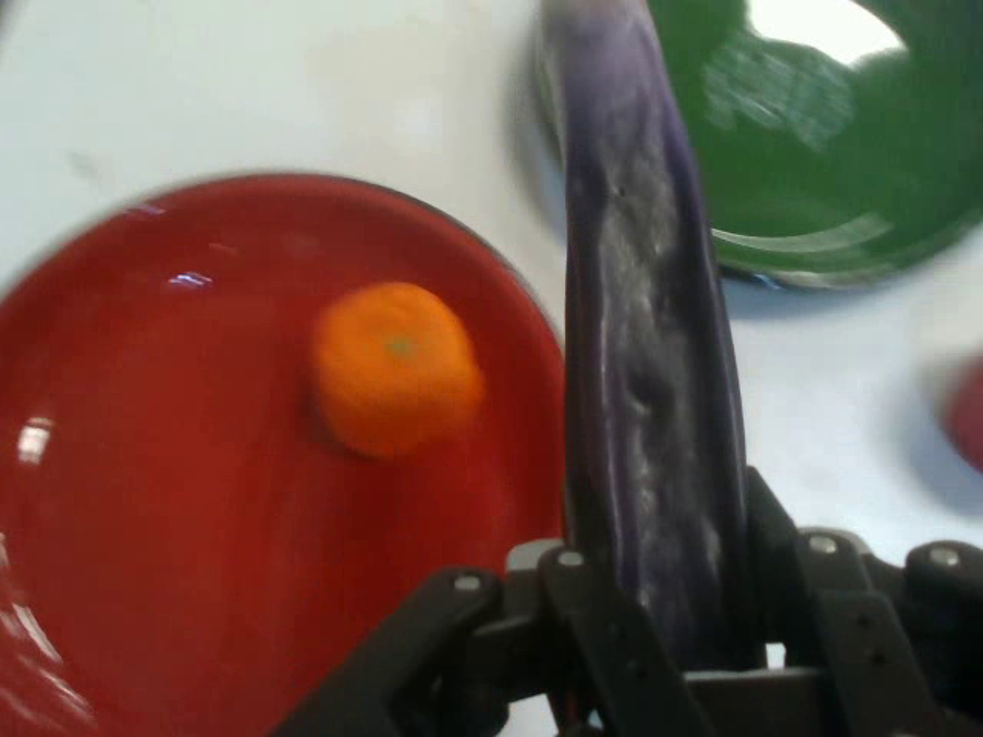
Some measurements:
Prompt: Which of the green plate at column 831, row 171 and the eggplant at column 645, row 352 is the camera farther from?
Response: the green plate

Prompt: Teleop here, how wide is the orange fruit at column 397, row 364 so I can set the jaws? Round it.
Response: approx. 6 centimetres

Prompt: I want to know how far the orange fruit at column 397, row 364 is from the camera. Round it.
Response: approx. 33 centimetres

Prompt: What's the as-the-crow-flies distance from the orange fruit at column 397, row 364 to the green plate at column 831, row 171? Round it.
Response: approx. 22 centimetres

